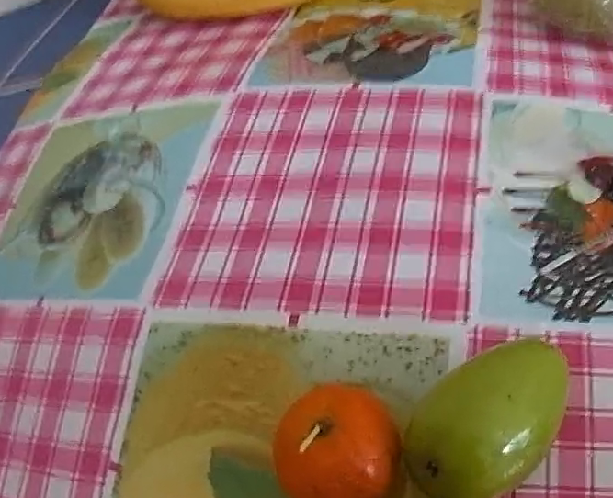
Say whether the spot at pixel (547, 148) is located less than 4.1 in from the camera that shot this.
No

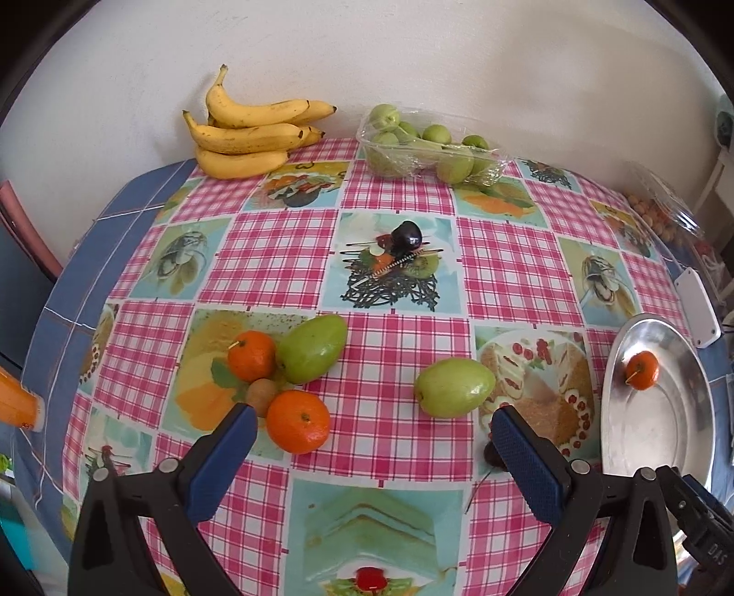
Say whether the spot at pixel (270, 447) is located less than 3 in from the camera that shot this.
No

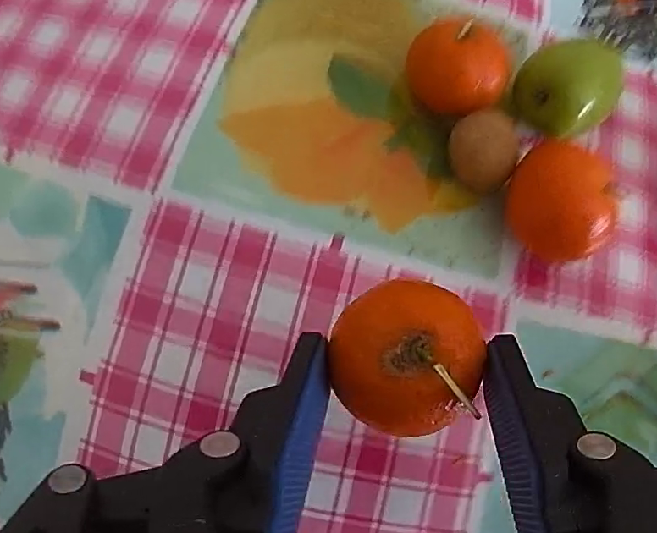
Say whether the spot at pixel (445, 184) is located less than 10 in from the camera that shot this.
Yes

